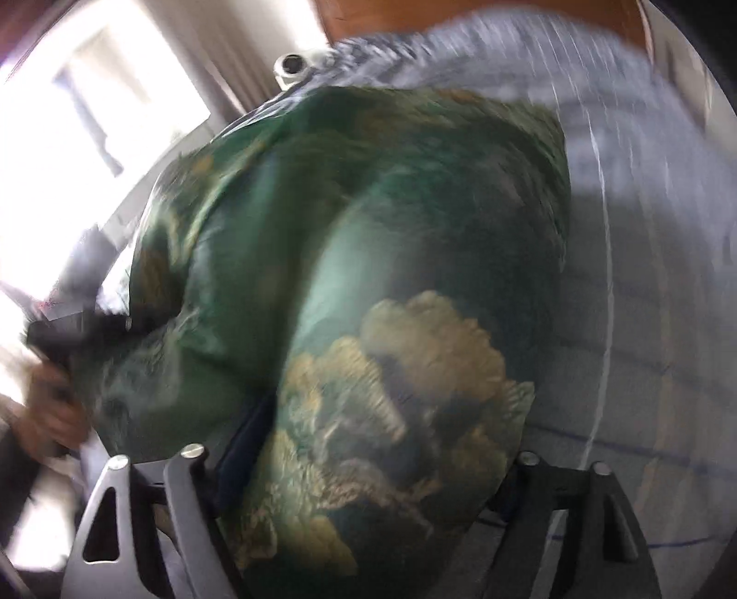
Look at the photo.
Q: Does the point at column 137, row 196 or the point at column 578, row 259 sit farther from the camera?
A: I think the point at column 137, row 196.
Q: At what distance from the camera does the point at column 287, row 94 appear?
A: The point at column 287, row 94 sits about 77.4 cm away.
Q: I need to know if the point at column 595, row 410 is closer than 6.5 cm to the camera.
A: Nope
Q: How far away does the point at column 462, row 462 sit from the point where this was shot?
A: It's about 5.7 cm away.
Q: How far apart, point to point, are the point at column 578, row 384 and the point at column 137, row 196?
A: 213.3 cm or so.
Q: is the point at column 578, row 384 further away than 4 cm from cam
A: Yep
